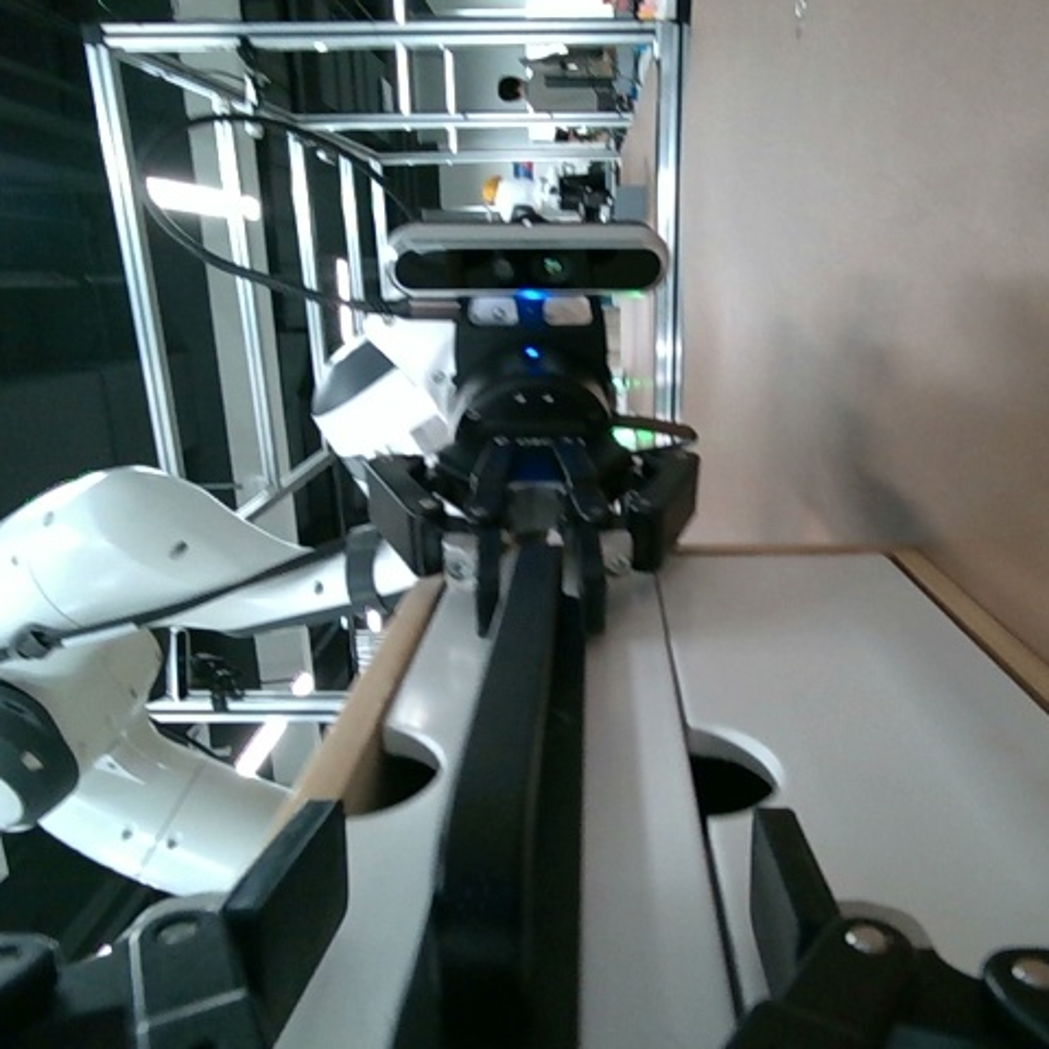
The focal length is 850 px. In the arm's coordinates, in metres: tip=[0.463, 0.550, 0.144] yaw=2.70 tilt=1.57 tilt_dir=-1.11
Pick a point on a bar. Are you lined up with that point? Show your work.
Bar: pixel (514, 741)
Going straight down, the gripper lands at: (553, 835)
Gap right in the image ≈ 0.009 m (as if seen from straight overhead; perspective puts the point's pixel left of the landing spot)
Gap up in the image ≈ 0.016 m
Image right, in the arm's axes = (cos(yaw), sin(yaw)) = (cos(2.70), sin(2.70)) = (-0.904, 0.427)
Image up, in the arm's axes = (-sin(yaw), cos(yaw)) = (-0.427, -0.904)
Move = gap right · image right + gap up · image up = 0.009 · (-0.904, 0.427) + 0.016 · (-0.427, -0.904) = (-0.015, -0.011) m
Target = tip + move = (0.463, 0.550) + (-0.015, -0.011) = (0.448, 0.539) m
Distance to move = √((-0.015)² + (-0.011)²) = 0.019 m
Lined up (within 0.02 m)? 0.019 < 0.02, so yes
